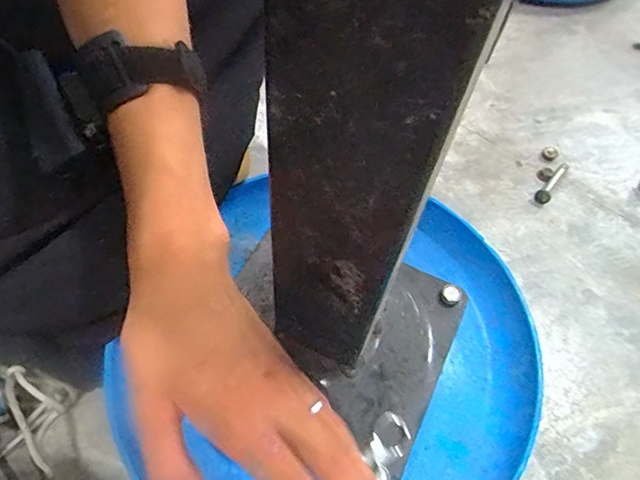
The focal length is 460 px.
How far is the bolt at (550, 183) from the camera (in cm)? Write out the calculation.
Edge pixels: (563, 163), (537, 204)
Physical span: about 4.7 cm
Apparent span = sqrt((563 - 537)^2 + (204 - 163)^2) = 49 px
Distance = focal length * physical span / apparent span = 460 * 4.7 / 49 = 44.1 cm
